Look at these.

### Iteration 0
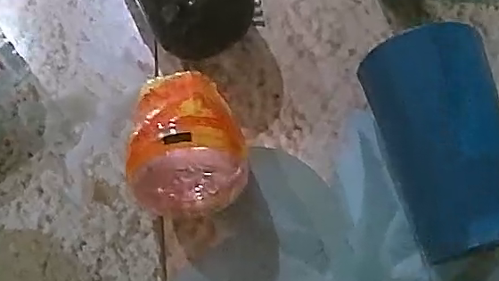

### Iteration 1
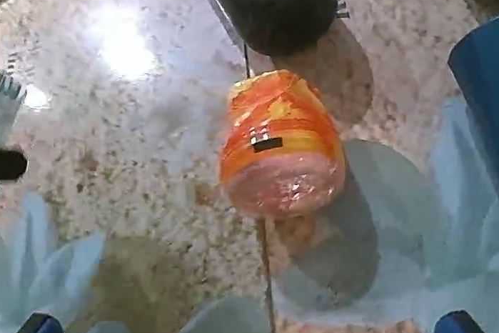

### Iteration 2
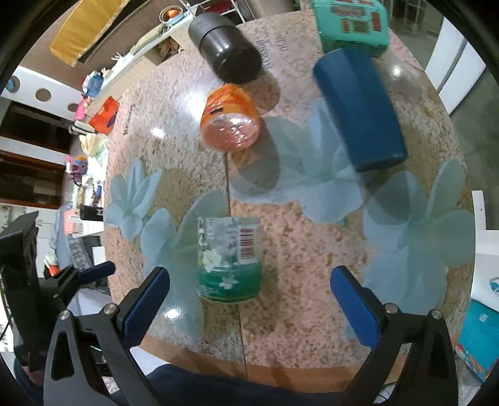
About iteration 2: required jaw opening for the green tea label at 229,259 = 2 inches
